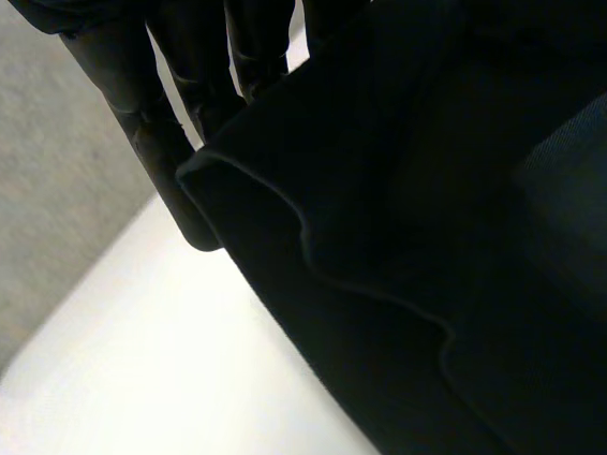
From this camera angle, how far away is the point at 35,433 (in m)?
0.452

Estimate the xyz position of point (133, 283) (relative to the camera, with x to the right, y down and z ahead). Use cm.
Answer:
(-21.0, 7.0, 52.5)

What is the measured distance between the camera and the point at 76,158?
1.978ft

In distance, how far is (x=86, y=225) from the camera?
63.0 centimetres

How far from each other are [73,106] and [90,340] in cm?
31.5

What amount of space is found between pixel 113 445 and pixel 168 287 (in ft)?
0.542

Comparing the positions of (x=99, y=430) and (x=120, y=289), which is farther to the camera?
(x=120, y=289)

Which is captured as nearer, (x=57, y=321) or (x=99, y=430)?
(x=99, y=430)

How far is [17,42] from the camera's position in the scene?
54.0cm

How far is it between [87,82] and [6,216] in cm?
21.1

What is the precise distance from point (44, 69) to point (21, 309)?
335 millimetres

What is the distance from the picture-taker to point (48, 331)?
0.602 metres

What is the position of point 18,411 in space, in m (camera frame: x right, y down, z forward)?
(-0.341, 0.221, 0.506)

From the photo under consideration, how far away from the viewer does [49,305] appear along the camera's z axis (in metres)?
0.629

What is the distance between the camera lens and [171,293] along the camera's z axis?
45.9 cm

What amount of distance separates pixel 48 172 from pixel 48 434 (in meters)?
0.339

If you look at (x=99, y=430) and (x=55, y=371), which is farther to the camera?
(x=55, y=371)

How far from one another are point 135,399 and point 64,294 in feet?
1.095

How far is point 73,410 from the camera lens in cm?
43.3

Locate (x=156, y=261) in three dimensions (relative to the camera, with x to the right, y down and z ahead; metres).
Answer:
(-0.183, 0.042, 0.528)

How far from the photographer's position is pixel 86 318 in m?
0.549
